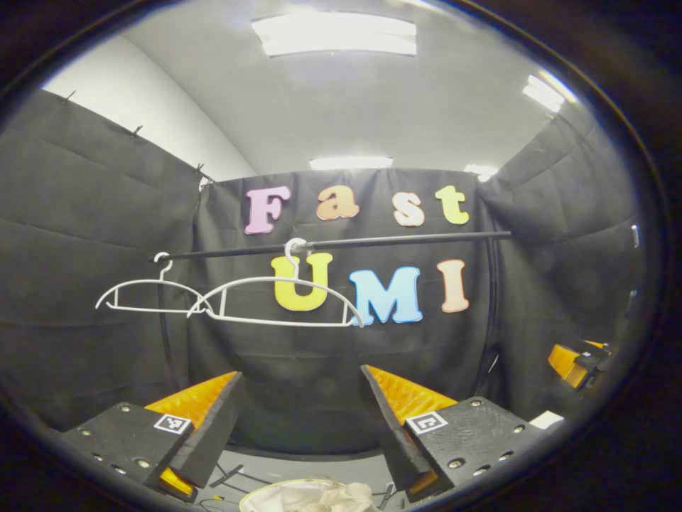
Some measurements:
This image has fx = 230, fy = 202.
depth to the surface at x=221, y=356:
0.907 meters
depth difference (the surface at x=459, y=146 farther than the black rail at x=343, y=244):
1.898 meters
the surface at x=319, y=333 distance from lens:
0.979 meters
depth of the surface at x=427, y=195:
1.211 meters
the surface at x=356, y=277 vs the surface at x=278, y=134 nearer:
The surface at x=356, y=277
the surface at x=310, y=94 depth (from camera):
1.746 meters
